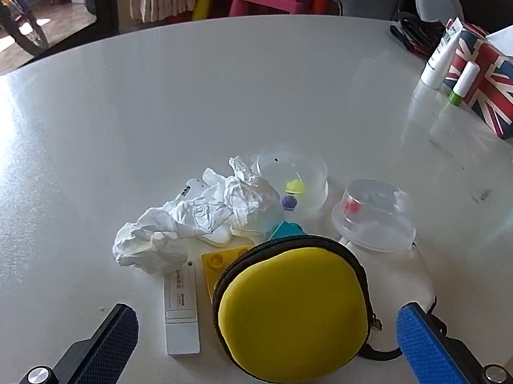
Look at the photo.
A string stretched from the yellow round zip pouch at 293,314 to the Union Jack tissue box at 505,92 would measure 397 mm.
From the lens, the Union Jack tissue box at 505,92 is about 294 mm away.
The estimated width of the yellow round zip pouch at 293,314 is 73 mm.
The camera sees the yellow round zip pouch at 293,314 at a depth of 137 mm.
